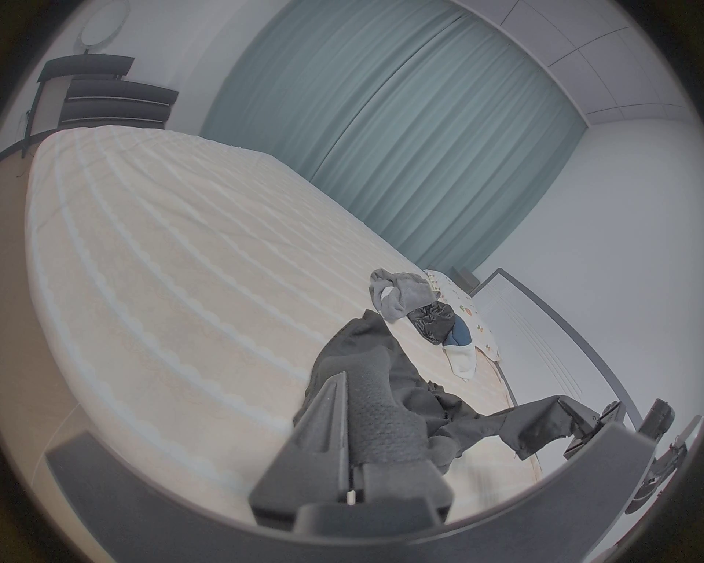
Question: So how far is the spot at pixel 426,142 from the spot at pixel 334,206?
(A) 4.339 m (B) 0.961 m (C) 2.042 m
Answer: (B) 0.961 m

Question: What depth would a depth sensor at the camera report for the spot at pixel 188,281?
(A) 0.134 m (B) 0.217 m (C) 0.569 m (D) 0.351 m
Answer: (B) 0.217 m

Question: Which is further off, the spot at pixel 426,142 or the spot at pixel 341,235?
(A) the spot at pixel 341,235 (B) the spot at pixel 426,142
Answer: (B) the spot at pixel 426,142

Question: How far is it from the spot at pixel 341,235 over to the spot at pixel 470,313?
(A) 0.338 m (B) 0.755 m (C) 0.505 m (D) 1.128 m
Answer: (B) 0.755 m

Question: need distance the spot at pixel 260,424 to the spot at pixel 320,304
(A) 0.242 m (B) 0.479 m
Answer: (A) 0.242 m

Question: From this vantage point, how far off is the spot at pixel 260,424?
(A) 0.160 m (B) 0.095 m (C) 0.056 m
Answer: (A) 0.160 m

